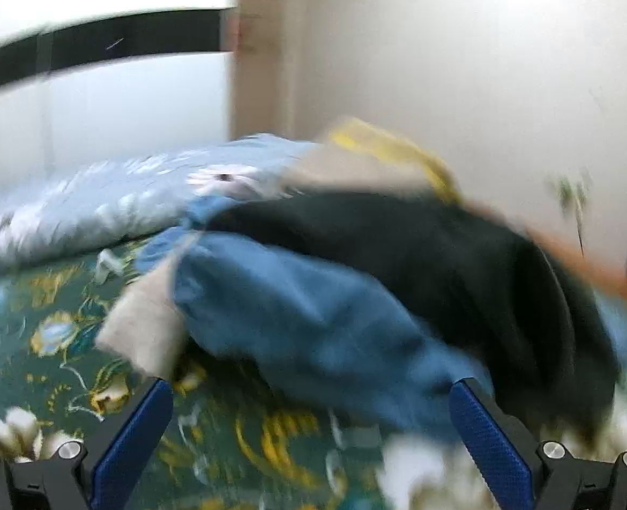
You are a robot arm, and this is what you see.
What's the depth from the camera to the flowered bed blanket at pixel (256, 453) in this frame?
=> 18.6 cm.
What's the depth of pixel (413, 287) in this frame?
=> 21.4 cm.
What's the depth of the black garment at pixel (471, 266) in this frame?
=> 18.7 cm.
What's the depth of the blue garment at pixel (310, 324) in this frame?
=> 19.7 cm.
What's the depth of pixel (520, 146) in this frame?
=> 140.9 cm.
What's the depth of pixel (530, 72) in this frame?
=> 122.5 cm.
